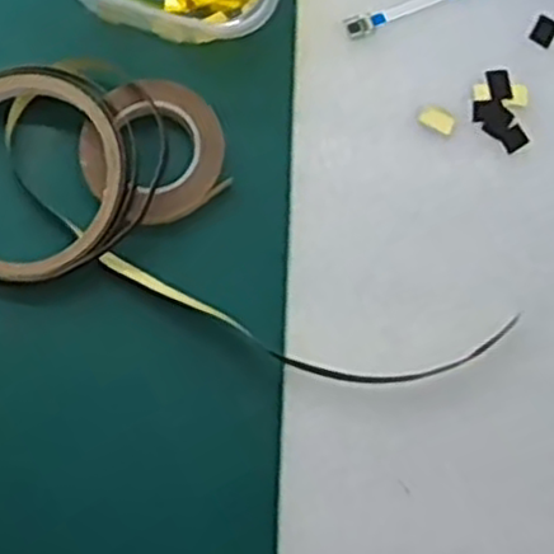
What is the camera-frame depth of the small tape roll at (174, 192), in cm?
38.0
